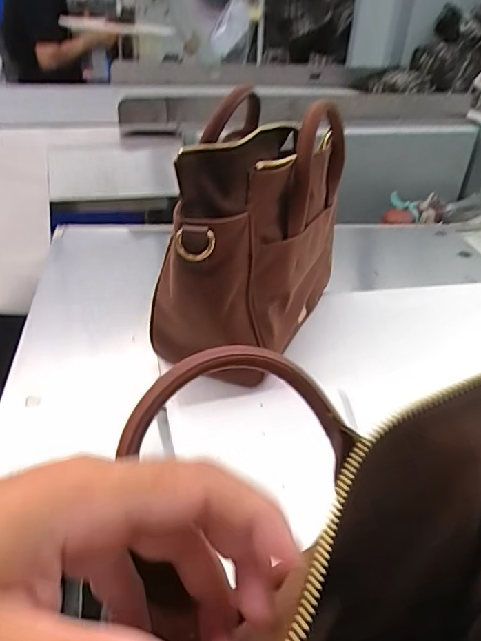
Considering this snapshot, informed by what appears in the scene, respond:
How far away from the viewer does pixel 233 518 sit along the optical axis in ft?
0.55

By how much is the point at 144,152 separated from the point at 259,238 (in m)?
0.66

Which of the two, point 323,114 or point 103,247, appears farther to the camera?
point 103,247

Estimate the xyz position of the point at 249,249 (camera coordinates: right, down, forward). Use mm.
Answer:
(8, -59, 406)

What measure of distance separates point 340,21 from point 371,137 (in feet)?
3.27

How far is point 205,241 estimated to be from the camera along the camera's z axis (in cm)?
37.4

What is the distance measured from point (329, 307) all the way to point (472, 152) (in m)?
0.81

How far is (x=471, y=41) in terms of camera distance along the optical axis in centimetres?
134.3

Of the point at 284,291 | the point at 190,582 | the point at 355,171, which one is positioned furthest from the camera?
the point at 355,171

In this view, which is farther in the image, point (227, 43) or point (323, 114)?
point (227, 43)

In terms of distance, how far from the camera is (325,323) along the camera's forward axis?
0.57 m

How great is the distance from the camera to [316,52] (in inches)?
72.46

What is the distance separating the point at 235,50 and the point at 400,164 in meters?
1.25

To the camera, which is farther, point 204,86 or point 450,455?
point 204,86

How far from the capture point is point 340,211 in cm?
119.1

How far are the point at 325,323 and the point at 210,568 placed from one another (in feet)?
1.33

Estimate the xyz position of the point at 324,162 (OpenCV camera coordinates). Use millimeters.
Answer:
(83, -155, 479)

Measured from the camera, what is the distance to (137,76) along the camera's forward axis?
1275mm

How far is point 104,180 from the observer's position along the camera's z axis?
1041mm

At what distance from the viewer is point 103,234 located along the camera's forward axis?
787 millimetres

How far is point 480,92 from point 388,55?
16.00 inches

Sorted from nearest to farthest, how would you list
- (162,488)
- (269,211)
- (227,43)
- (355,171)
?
(162,488), (269,211), (355,171), (227,43)

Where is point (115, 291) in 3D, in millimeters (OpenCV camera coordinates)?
(-236, -54, 919)
